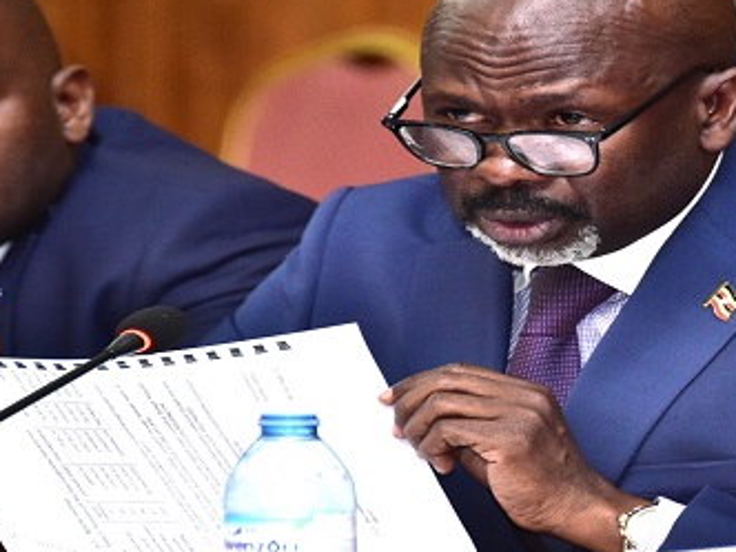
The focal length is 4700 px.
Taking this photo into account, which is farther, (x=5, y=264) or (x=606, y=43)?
(x=5, y=264)

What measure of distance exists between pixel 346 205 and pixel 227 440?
1.06 metres

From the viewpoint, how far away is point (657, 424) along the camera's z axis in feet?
15.6

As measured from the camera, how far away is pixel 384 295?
5.35m

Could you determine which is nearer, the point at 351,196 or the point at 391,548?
the point at 391,548

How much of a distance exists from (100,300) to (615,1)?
1405 millimetres

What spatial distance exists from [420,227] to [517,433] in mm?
1101

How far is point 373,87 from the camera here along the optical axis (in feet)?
32.5

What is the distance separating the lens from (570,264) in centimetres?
508

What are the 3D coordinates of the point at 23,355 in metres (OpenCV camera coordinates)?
(-0.44, 0.10, 6.05)

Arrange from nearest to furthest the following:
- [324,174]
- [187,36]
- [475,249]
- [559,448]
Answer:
1. [559,448]
2. [475,249]
3. [324,174]
4. [187,36]

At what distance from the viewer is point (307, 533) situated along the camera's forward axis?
372 centimetres

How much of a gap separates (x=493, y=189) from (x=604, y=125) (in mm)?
132

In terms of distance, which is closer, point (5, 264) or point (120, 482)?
point (120, 482)

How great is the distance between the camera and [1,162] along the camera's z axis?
20.0 ft

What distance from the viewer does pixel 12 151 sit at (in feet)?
20.1

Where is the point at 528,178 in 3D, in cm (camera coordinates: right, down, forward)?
(16, -10, 481)

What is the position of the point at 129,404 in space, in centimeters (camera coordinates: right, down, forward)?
(-23, 13, 463)

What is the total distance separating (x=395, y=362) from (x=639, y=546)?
2.60 ft

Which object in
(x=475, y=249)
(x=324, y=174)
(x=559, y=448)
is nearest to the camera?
(x=559, y=448)

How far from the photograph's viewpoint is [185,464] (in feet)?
15.2

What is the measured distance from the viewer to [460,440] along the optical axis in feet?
14.5

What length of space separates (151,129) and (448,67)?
2.01 meters
